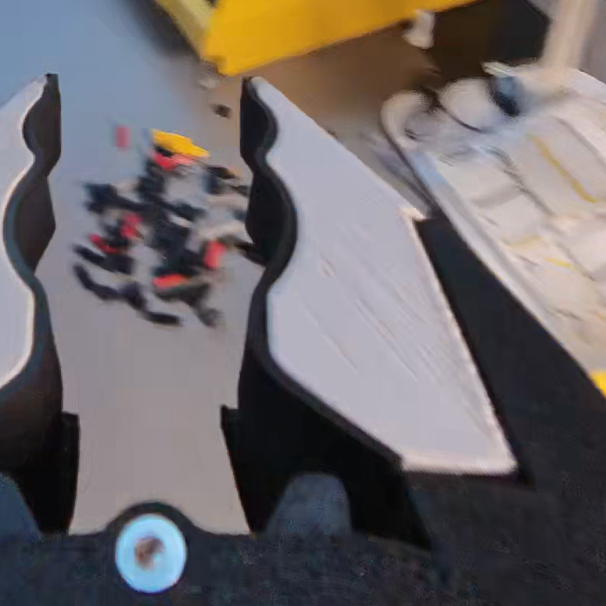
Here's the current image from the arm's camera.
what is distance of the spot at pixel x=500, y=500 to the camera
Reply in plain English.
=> It's 71 mm away.
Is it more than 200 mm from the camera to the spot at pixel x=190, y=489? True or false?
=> True
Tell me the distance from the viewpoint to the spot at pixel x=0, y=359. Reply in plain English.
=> Looks like 70 mm.
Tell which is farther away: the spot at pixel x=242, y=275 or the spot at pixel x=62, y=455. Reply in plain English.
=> Farther: the spot at pixel x=242, y=275
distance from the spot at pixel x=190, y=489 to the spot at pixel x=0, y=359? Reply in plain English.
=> I get 243 mm.
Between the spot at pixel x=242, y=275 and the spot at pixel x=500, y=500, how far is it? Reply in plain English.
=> Around 290 mm.
